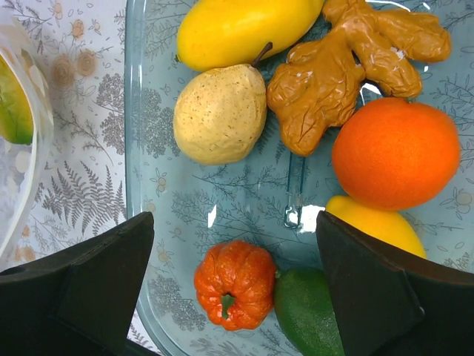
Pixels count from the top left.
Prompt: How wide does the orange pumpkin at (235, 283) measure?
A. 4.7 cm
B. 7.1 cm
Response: B. 7.1 cm

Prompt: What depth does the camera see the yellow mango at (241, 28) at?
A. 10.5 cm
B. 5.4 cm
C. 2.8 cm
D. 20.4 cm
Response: D. 20.4 cm

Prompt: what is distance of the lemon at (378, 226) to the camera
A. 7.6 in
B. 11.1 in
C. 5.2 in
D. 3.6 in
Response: A. 7.6 in

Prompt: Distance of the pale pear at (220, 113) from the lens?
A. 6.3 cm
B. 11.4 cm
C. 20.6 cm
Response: C. 20.6 cm

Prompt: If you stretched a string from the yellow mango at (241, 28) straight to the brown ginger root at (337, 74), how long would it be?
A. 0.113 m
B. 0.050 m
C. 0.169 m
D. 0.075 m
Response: D. 0.075 m

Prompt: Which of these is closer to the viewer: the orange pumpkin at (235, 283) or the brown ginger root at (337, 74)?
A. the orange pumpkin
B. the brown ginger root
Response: B. the brown ginger root

